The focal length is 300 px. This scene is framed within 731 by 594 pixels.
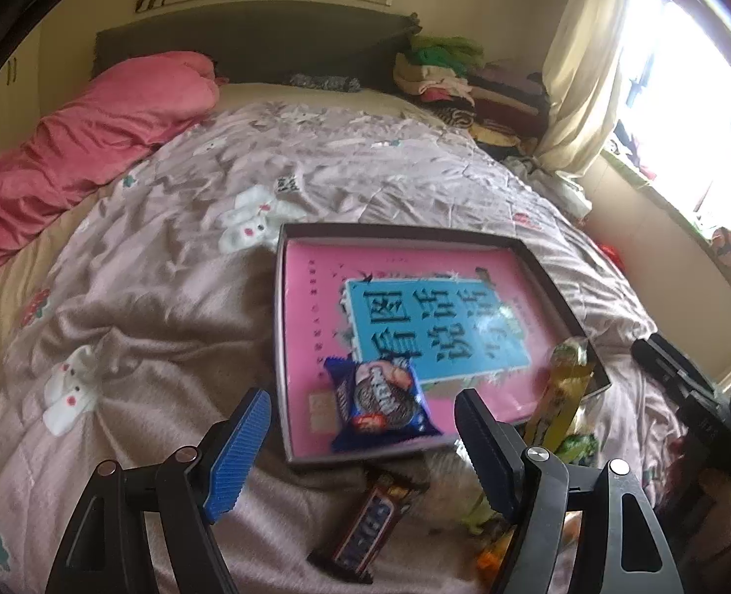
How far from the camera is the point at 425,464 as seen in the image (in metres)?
0.157

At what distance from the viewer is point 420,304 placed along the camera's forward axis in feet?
0.945

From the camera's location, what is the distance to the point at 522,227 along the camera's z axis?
46.9cm

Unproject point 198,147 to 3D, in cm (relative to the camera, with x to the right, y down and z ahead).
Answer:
(-33.9, -30.9, 49.9)

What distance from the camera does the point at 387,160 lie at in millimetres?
584

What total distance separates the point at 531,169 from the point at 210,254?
5.447 ft

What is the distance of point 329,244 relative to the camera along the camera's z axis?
320mm

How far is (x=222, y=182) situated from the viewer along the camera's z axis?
38.9cm

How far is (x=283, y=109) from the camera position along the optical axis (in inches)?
29.15

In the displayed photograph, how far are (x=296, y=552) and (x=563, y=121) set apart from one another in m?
1.988

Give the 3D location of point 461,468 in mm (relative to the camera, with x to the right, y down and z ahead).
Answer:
(56, 98, 149)

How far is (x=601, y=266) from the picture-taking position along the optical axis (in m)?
0.441

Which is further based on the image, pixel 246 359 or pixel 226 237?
pixel 226 237

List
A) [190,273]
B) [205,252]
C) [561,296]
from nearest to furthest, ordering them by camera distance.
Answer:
[190,273] → [205,252] → [561,296]

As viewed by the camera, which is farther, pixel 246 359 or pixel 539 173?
pixel 539 173

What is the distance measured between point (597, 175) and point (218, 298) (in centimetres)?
201.0

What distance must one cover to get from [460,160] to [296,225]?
1.929 ft

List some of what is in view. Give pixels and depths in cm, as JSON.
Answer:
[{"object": "bed", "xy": [175, 281], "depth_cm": 22.3}, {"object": "cookie packet", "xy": [383, 402], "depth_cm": 18.7}, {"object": "chocolate bar", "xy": [367, 524], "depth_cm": 13.3}]
